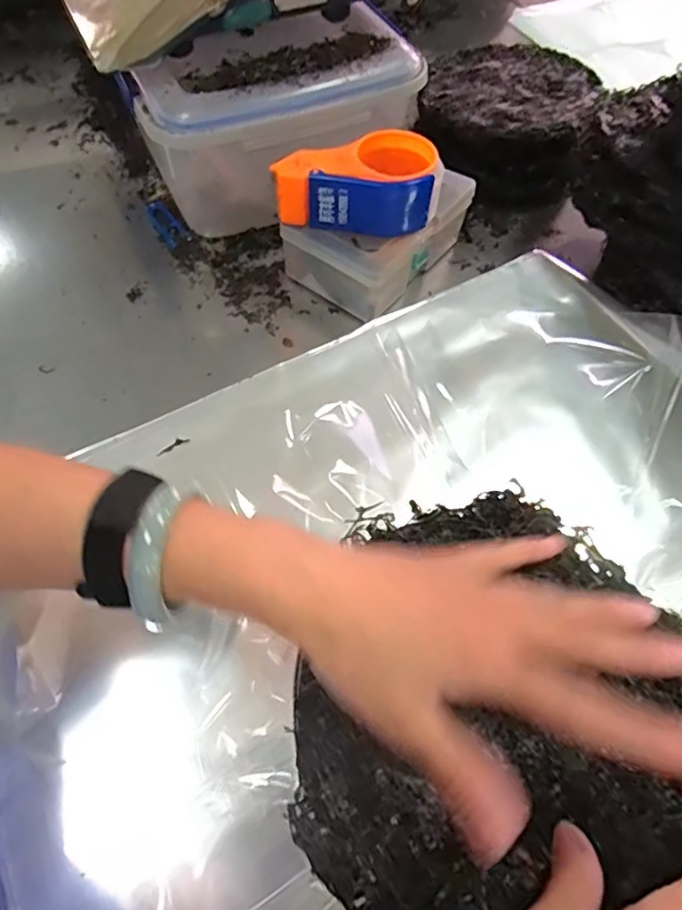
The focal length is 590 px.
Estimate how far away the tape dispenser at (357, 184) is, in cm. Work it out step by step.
Opposite edges: (275, 199), (444, 171)
True size ≈ 16.6 cm
Apparent size = √((444 - 275)² + (199 - 171)²) = 171 px
Distance from the camera = focal length × true size / apparent size = 590 × 16.6 / 171 = 57.3 cm
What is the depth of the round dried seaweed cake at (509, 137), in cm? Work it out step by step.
Opposite edges: (419, 96), (601, 96)
True size ≈ 22.9 cm
Apparent size = 601 - 419 = 182 px
Distance from the camera = focal length × true size / apparent size = 590 × 22.9 / 182 = 74.2 cm
